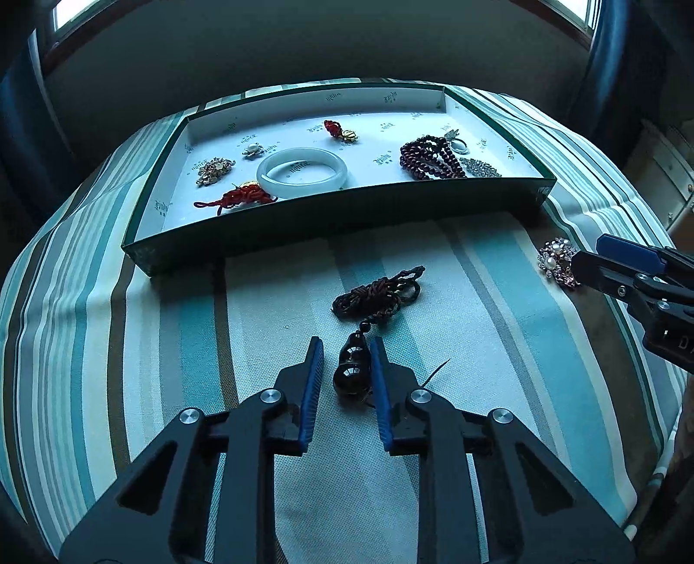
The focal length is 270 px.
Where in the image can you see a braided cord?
[378,295]

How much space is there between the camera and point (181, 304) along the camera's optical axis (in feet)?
0.46

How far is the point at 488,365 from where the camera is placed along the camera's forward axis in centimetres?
12.2

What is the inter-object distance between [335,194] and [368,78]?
450mm

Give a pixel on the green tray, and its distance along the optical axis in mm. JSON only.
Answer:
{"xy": [347, 217], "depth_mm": 156}

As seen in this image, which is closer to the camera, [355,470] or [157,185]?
[355,470]

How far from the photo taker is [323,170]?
20.5 cm

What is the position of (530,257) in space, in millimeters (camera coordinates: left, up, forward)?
(-134, 17, 161)

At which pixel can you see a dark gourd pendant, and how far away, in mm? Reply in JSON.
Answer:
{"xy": [352, 369], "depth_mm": 106}

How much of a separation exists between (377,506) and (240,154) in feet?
0.95

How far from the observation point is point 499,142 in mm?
218

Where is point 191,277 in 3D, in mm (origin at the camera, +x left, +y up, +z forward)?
(99, 2, 150)

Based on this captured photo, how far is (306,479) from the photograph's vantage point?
9.4cm

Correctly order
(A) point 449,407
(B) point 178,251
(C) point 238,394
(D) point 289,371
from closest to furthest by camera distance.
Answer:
(A) point 449,407
(D) point 289,371
(C) point 238,394
(B) point 178,251

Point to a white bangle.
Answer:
(302,172)

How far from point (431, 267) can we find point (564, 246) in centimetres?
12.3

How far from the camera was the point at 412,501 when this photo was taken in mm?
88

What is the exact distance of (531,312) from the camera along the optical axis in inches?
5.44

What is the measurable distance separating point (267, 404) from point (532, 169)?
10.50 inches

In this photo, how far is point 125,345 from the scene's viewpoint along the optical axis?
0.405 ft
